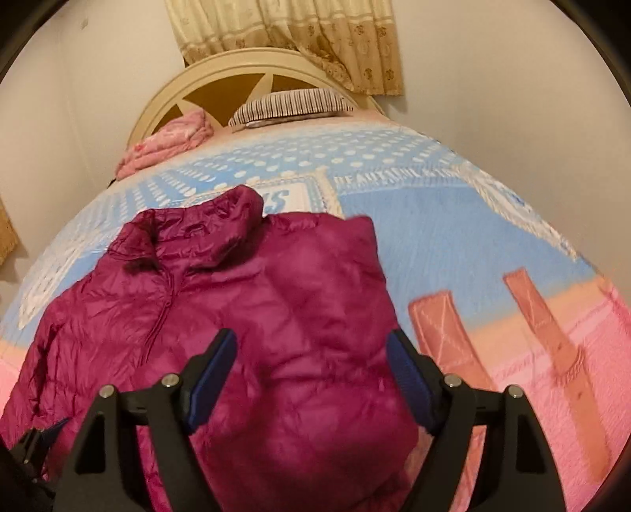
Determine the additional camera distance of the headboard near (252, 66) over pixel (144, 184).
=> about 0.387 meters
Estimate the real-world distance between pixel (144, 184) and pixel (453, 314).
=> about 0.933 meters
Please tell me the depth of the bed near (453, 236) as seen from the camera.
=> about 0.255 meters
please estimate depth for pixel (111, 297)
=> about 0.212 meters
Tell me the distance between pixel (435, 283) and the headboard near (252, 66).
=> about 1.580 meters
